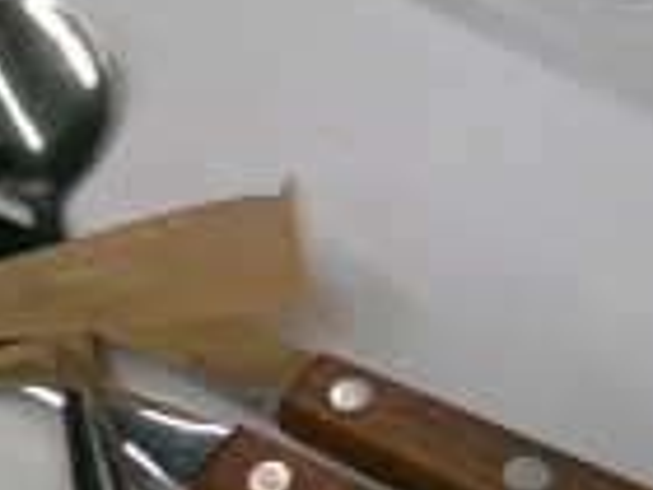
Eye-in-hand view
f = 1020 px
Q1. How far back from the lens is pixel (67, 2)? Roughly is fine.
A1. 24 cm

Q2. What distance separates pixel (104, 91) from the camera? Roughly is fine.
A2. 21 cm

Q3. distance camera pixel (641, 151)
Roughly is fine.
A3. 19 cm

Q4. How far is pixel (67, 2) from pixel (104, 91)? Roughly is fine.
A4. 4 cm

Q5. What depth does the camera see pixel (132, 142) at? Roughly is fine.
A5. 20 cm

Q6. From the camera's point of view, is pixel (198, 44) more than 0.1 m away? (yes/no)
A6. yes

